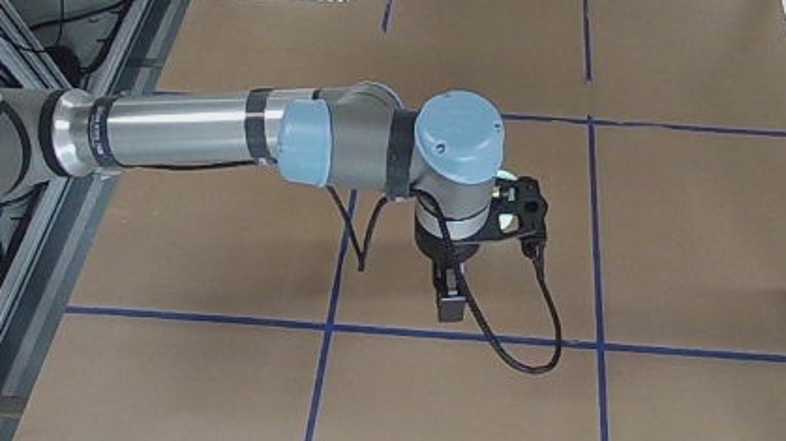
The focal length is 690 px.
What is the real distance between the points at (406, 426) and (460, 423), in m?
0.074
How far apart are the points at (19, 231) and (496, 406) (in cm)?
158.4
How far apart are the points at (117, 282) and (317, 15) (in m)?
0.617
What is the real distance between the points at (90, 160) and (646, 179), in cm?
83.3
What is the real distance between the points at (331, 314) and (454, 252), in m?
0.410
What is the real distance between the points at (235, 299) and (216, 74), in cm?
45.5
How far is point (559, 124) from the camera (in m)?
1.235
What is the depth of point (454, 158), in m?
0.563
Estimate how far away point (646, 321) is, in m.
1.031
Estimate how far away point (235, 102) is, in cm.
72.4
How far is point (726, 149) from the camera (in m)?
1.212
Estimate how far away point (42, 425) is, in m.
0.947
